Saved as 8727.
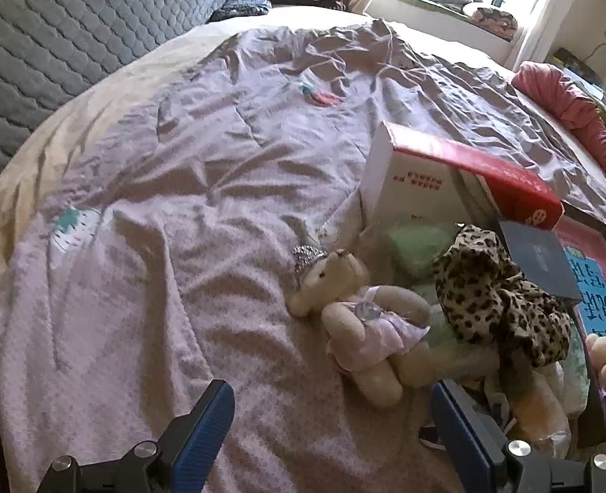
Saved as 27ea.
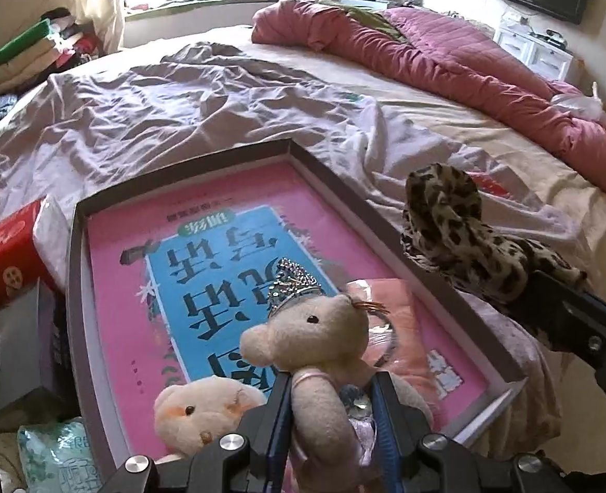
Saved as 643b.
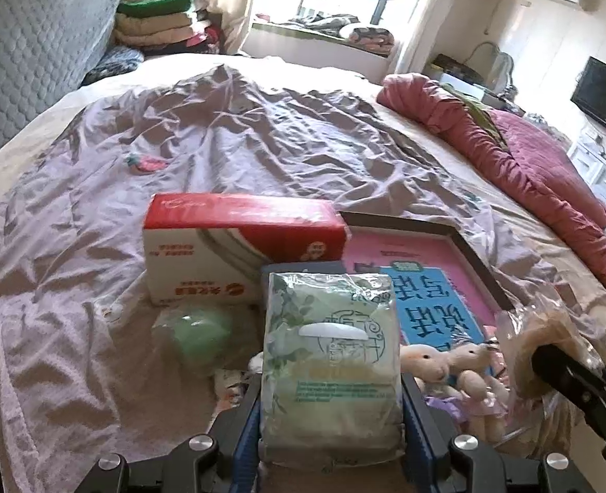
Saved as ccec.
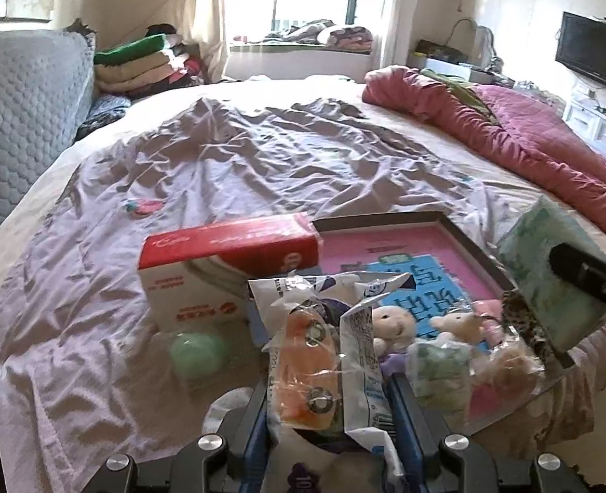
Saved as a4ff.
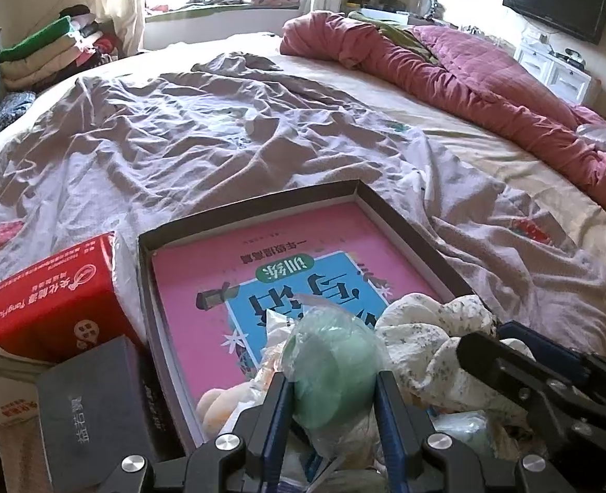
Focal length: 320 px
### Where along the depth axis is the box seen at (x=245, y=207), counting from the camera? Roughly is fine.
The camera depth at the box seen at (x=245, y=207) is 29 cm.

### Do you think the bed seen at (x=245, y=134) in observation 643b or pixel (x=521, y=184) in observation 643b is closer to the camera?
Of the bed seen at (x=245, y=134) in observation 643b and pixel (x=521, y=184) in observation 643b, nearest the camera position is the bed seen at (x=245, y=134) in observation 643b.

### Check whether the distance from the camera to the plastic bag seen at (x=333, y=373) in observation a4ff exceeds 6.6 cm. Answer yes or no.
Yes

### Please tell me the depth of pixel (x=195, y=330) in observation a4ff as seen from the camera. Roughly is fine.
In camera coordinates, pixel (x=195, y=330) in observation a4ff has a depth of 21 cm.

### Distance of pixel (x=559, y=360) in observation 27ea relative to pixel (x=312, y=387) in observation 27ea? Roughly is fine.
The distance of pixel (x=312, y=387) in observation 27ea from pixel (x=559, y=360) in observation 27ea is about 26 cm.

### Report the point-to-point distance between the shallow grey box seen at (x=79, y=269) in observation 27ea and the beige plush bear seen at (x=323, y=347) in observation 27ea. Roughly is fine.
The beige plush bear seen at (x=323, y=347) in observation 27ea lies at a distance from the shallow grey box seen at (x=79, y=269) in observation 27ea of about 20 cm.

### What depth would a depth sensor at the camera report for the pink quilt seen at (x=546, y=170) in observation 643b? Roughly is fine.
The distance between the lens and the pink quilt seen at (x=546, y=170) in observation 643b is 78 cm.

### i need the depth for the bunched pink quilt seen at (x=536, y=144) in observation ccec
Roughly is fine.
The distance between the lens and the bunched pink quilt seen at (x=536, y=144) in observation ccec is 73 cm.

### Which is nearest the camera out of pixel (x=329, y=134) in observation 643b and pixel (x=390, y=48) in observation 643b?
Between pixel (x=390, y=48) in observation 643b and pixel (x=329, y=134) in observation 643b, the nearer to the camera turns out to be pixel (x=329, y=134) in observation 643b.

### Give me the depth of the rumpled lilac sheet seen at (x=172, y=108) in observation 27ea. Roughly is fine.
The camera sees the rumpled lilac sheet seen at (x=172, y=108) in observation 27ea at a depth of 49 cm.

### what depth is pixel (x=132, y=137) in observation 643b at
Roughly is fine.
From the look of it, pixel (x=132, y=137) in observation 643b is 51 cm from the camera.

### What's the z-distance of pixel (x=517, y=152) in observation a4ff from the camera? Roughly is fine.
The camera is separated from pixel (x=517, y=152) in observation a4ff by 56 cm.

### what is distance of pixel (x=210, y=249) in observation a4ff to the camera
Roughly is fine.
The camera sees pixel (x=210, y=249) in observation a4ff at a depth of 27 cm.

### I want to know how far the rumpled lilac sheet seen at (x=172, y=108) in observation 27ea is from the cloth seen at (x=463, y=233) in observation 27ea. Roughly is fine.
The 3D distance between the rumpled lilac sheet seen at (x=172, y=108) in observation 27ea and the cloth seen at (x=463, y=233) in observation 27ea comes to 54 cm.

